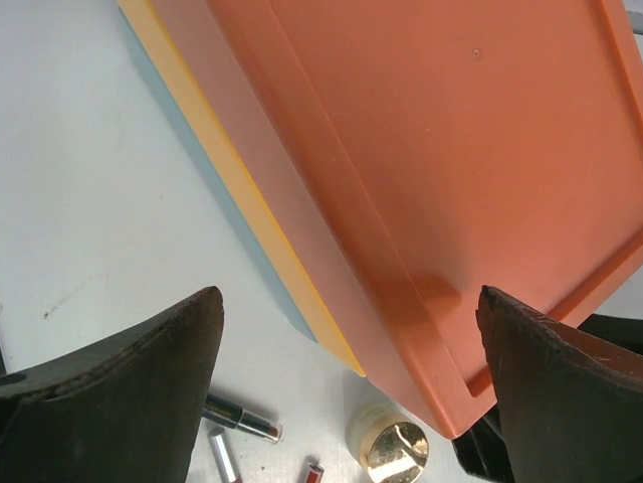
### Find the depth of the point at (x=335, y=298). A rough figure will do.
18 centimetres.

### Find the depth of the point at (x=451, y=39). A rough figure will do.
15 centimetres.

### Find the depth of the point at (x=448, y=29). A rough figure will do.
15 centimetres.

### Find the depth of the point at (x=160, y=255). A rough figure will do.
32 centimetres.

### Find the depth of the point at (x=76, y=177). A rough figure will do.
30 centimetres.

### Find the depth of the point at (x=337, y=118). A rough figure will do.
14 centimetres.

